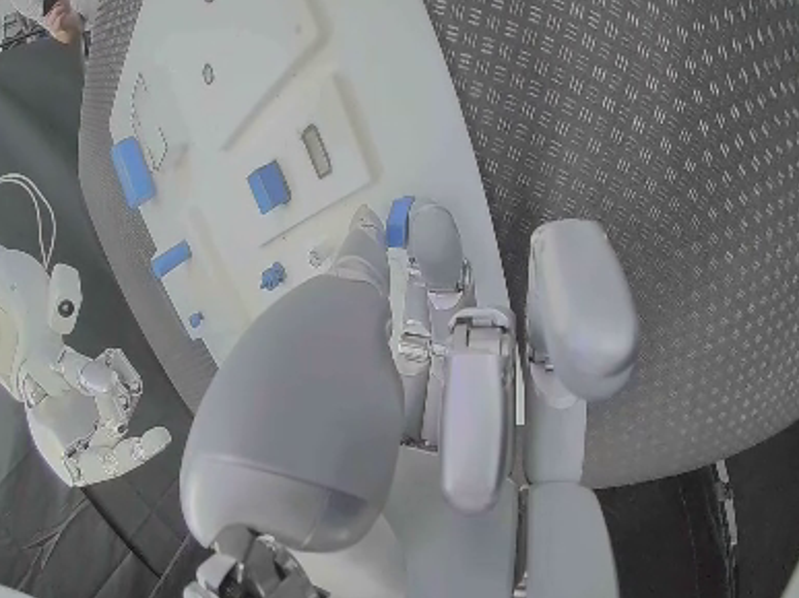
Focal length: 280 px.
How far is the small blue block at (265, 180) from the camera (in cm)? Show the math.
True span ≈ 2.0 cm
Edge pixels: (259, 168), (277, 204)
Span in the image = √((277 - 259)² + (204 - 168)²) = 40 px
Distance = focal length × true span / span in the image = 280 × 2.0 / 40 = 14.0 cm
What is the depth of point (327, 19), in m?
0.117
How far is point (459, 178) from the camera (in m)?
0.127
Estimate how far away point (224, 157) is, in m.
0.181
